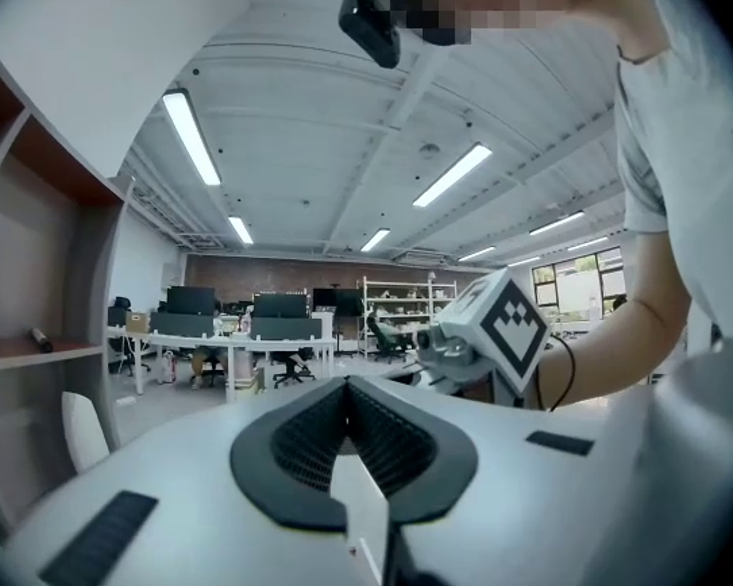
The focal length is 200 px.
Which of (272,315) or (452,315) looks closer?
(452,315)

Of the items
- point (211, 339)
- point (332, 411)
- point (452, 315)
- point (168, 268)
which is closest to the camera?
point (332, 411)

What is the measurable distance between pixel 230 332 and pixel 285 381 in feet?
4.010

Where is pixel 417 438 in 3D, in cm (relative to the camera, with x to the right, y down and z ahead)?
(2.0, 5.3, 6.5)

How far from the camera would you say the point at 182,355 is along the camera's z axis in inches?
124.75

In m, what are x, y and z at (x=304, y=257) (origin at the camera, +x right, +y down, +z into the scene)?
(-1.489, -0.862, 4.663)

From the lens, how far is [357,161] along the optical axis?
2.236 metres

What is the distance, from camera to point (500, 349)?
0.392 feet

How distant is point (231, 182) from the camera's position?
7.459 feet

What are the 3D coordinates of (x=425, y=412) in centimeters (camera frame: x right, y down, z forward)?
(2.5, 4.8, 7.5)

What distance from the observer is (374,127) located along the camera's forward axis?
4.863 ft

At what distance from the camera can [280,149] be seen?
1872 millimetres

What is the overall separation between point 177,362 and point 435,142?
561.0cm

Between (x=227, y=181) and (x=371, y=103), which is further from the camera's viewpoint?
(x=227, y=181)

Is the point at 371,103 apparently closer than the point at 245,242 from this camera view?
Yes

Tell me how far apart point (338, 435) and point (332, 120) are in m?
2.284

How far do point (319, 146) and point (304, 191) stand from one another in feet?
3.044

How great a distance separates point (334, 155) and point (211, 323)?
2.423 m

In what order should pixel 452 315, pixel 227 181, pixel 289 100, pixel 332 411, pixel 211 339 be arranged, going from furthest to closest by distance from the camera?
pixel 227 181, pixel 211 339, pixel 289 100, pixel 452 315, pixel 332 411

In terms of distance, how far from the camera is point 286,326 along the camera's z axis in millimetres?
2171

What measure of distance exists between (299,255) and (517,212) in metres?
4.906

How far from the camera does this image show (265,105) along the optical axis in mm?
1282

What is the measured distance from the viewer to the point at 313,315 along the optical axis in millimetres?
2341
